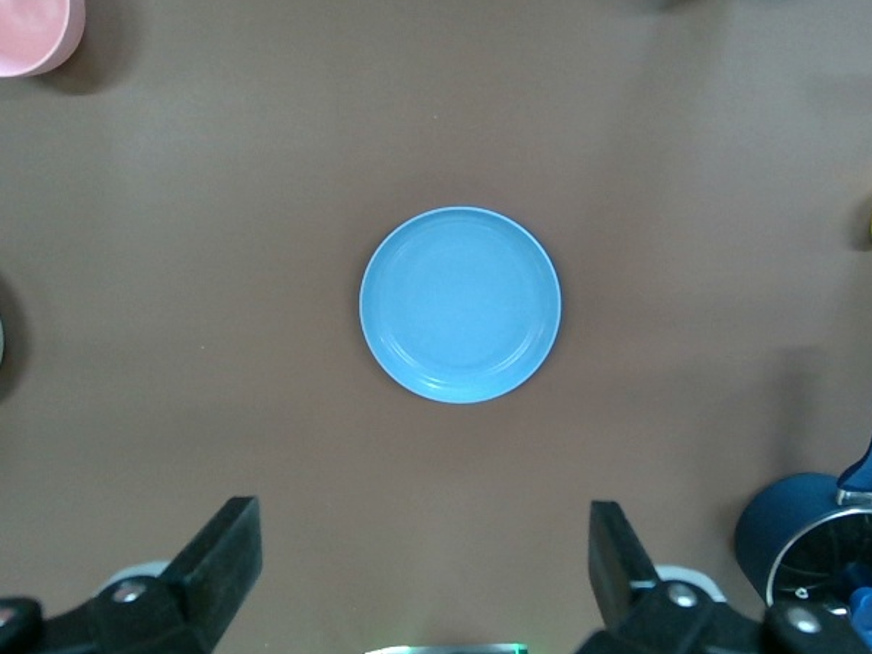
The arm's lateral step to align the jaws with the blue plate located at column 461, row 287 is 9 mm right.
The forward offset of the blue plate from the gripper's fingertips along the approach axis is 416 mm.
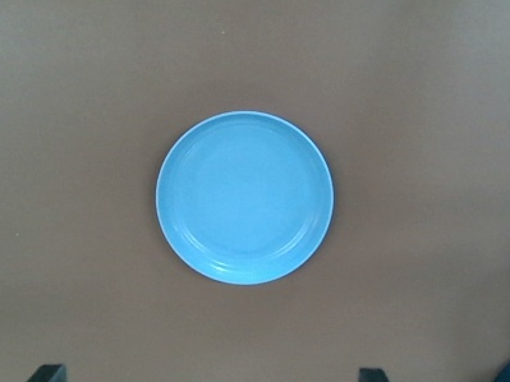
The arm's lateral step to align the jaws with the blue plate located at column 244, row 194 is 9 mm right.
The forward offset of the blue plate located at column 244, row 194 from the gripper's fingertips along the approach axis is 418 mm.
